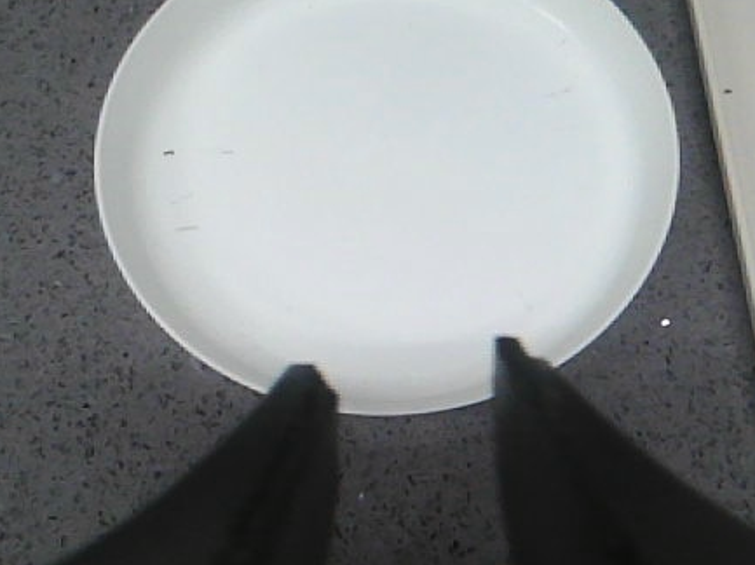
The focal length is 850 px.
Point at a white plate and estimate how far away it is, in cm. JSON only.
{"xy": [386, 154], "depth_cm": 29.4}
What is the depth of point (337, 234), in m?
0.280
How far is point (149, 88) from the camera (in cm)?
29.3
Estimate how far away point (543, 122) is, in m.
0.298
